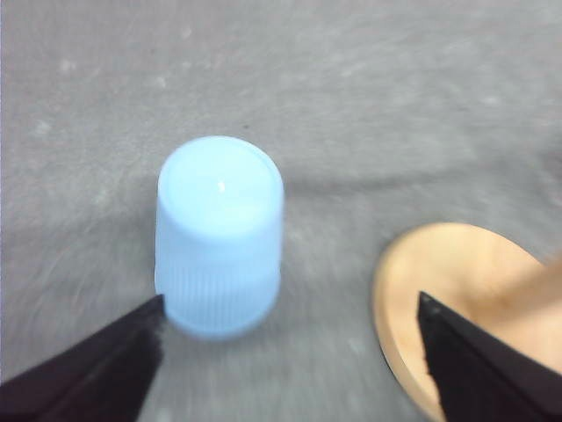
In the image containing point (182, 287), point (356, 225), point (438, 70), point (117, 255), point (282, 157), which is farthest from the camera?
point (438, 70)

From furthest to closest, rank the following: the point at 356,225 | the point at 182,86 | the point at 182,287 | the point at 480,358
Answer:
the point at 182,86
the point at 356,225
the point at 182,287
the point at 480,358

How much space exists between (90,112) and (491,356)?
0.347m

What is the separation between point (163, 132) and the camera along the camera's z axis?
0.339m

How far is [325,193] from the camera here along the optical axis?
0.332 meters

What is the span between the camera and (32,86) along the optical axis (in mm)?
342

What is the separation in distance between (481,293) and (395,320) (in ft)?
0.233

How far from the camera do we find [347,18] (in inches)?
18.44

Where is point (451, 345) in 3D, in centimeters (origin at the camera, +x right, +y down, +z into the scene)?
(4.1, 3.4, 10.3)

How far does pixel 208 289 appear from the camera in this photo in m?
0.214

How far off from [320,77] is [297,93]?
0.037 meters

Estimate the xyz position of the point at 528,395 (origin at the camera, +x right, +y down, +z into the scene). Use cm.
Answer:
(4.5, 3.5, 7.6)

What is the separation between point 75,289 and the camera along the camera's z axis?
26.1 centimetres

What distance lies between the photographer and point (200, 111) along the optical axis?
1.175 feet

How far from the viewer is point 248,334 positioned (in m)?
0.264

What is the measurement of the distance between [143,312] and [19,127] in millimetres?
287

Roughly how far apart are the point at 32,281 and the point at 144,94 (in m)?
0.182

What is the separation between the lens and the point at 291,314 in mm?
275

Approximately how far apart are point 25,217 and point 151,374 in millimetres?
226

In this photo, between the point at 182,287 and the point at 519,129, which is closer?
the point at 182,287

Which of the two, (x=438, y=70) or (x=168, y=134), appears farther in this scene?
(x=438, y=70)

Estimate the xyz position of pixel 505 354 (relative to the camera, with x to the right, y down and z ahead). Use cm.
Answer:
(4.8, 3.2, 9.0)
